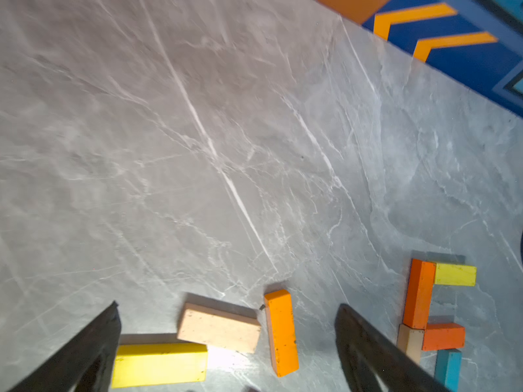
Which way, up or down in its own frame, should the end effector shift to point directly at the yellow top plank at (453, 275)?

Down

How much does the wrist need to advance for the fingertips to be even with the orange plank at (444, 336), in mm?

About 137 mm

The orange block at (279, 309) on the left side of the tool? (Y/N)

N

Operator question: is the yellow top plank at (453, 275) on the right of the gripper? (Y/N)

Y

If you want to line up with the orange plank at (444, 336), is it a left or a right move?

Right

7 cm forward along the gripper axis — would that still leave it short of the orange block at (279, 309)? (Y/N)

Y

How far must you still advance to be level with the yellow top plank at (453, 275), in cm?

About 17.8 cm

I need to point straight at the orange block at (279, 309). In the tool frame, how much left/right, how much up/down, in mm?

56 mm to the right, 135 mm down

